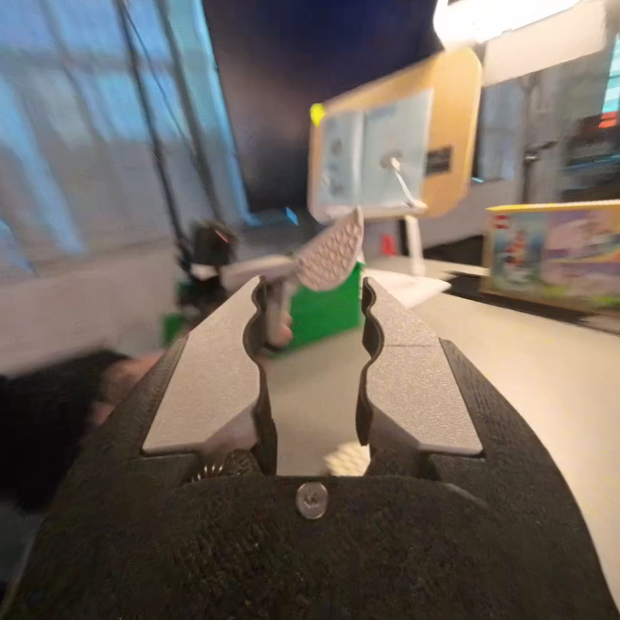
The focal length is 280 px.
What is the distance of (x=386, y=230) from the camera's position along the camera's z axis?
3268 millimetres

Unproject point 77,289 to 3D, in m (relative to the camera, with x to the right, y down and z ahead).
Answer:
(-1.878, -0.166, 2.326)

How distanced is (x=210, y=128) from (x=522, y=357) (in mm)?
2985

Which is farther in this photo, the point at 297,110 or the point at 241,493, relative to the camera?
the point at 297,110

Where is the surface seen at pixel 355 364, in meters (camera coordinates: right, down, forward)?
(0.058, 0.069, 0.360)

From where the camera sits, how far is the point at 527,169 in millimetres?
578

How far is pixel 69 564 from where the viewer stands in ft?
0.156

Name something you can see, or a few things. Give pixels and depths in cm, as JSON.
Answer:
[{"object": "wooden stand", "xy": [456, 121], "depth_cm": 41.8}, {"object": "green bin", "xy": [324, 314], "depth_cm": 41.8}, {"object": "lego box", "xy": [568, 255], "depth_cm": 37.3}]

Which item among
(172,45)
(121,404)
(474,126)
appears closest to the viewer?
(121,404)

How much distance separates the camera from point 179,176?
2490 millimetres

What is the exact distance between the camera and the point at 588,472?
0.191 metres

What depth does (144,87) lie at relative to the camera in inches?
86.48

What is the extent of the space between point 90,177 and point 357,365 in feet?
9.236

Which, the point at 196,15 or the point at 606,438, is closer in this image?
the point at 606,438

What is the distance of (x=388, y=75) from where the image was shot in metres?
1.501

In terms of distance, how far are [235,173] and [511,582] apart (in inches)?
121.01

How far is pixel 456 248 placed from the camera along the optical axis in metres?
3.791

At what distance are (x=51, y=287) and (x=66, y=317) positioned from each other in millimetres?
252
